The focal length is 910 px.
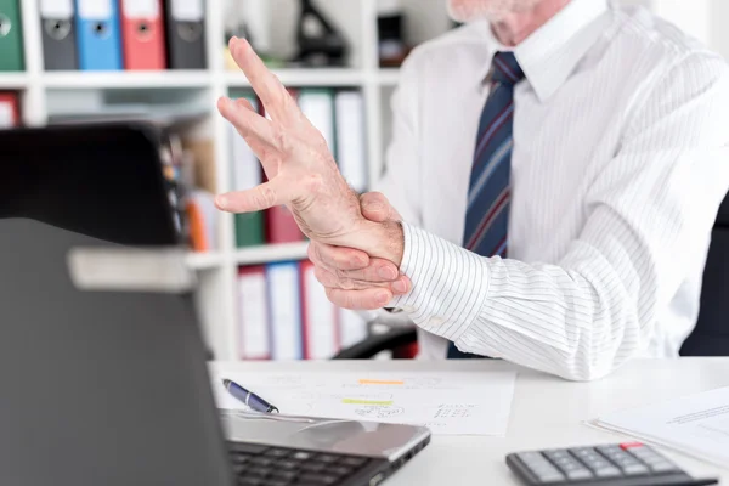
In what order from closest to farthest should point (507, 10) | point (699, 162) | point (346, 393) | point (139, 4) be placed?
point (346, 393) < point (699, 162) < point (507, 10) < point (139, 4)

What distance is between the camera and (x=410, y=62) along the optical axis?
1774 millimetres

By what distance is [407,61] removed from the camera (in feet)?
5.87

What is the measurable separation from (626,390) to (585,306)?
0.49 ft

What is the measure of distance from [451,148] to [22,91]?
1149 mm

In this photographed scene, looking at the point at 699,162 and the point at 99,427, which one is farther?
the point at 699,162

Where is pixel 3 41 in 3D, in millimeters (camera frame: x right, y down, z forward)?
(-843, -469, 2115)

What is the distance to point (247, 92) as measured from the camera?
252 cm

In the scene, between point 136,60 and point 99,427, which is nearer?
point 99,427

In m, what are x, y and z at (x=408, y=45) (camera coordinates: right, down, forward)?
(0.15, -0.65, 2.97)

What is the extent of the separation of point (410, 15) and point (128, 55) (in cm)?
106

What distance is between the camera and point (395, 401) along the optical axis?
3.26 feet

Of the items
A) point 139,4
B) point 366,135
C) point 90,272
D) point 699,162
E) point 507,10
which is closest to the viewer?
point 90,272

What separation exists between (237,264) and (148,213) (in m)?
2.12

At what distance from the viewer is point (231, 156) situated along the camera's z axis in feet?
8.06

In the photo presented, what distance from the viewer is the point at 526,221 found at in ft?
4.89

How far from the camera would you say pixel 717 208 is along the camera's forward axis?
1315 millimetres

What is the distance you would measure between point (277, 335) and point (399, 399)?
5.22 ft

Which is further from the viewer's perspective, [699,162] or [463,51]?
[463,51]

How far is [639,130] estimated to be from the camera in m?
1.34

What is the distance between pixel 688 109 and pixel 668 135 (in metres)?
0.05

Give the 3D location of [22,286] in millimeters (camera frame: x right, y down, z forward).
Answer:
(-188, 24, 499)

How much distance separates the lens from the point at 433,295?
3.53 feet
